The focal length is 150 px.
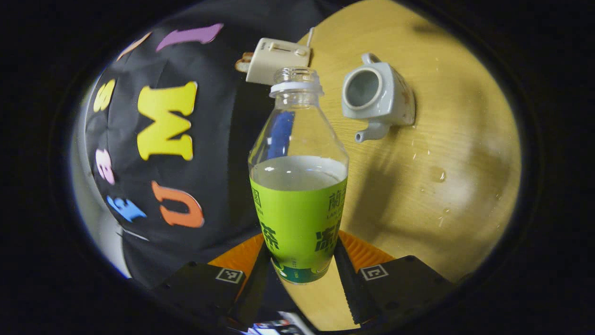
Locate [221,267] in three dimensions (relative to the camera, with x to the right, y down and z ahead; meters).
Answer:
(-0.047, 0.070, 0.064)

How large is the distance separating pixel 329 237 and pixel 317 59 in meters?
0.46

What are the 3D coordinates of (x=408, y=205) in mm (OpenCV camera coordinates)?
(129, 49, 134)

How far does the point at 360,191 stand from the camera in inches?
8.17

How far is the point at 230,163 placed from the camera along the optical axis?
21.35 inches

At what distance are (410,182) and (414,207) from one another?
1.30 inches

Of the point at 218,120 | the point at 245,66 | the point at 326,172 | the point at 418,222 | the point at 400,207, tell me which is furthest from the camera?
the point at 218,120

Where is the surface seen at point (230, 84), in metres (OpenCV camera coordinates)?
(-0.246, -0.348, 0.433)

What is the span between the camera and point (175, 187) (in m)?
0.50

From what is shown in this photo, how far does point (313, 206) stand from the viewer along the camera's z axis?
0.07 meters

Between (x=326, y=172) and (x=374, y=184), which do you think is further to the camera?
(x=374, y=184)

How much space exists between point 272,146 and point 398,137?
0.16 metres

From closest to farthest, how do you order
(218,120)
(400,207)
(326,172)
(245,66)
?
(326,172), (400,207), (245,66), (218,120)

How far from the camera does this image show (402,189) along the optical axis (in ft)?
0.47

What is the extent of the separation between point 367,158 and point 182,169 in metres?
0.64

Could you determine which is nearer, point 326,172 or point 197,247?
point 326,172

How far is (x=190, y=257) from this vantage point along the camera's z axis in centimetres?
54.7

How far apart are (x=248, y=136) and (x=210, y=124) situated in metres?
0.16

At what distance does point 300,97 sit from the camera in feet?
0.25

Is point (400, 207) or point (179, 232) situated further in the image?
point (179, 232)

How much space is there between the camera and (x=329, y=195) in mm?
74

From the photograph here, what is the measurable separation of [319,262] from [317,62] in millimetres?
469

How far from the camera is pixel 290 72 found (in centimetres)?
7.2
